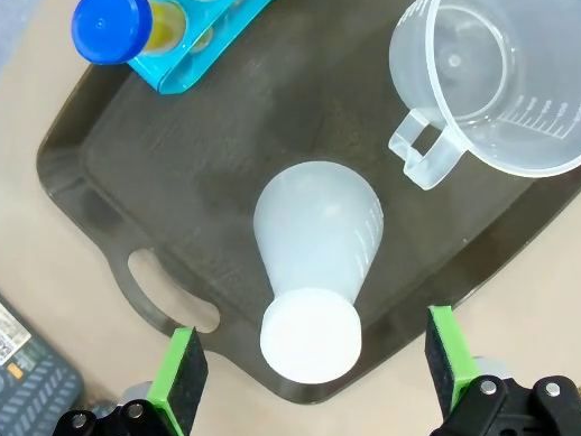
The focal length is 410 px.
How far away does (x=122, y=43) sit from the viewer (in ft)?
0.463

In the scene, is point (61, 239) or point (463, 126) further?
point (61, 239)

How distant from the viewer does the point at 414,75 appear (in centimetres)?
16.1

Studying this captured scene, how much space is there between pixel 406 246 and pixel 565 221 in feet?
0.438

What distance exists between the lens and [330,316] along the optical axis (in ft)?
0.463

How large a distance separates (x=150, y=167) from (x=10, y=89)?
0.146 metres

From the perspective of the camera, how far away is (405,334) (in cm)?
27.6

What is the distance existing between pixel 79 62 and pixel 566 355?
1.590 feet

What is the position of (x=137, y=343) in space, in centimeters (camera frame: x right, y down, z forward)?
(-13.6, 11.3, 33.5)

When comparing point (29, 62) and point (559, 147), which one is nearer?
point (559, 147)

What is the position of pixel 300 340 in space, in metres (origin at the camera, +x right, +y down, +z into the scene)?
(0.004, 0.044, 0.142)

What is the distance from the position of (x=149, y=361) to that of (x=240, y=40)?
0.281m

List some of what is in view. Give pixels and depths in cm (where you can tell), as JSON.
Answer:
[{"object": "flask", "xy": [316, 258], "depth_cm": 16.8}, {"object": "beaker", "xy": [507, 58]}]

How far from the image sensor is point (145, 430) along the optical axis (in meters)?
0.088

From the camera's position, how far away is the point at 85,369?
355 millimetres

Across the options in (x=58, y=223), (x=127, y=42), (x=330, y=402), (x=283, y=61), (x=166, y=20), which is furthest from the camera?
(x=330, y=402)

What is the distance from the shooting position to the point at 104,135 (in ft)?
0.882

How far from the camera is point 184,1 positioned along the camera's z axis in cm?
18.0
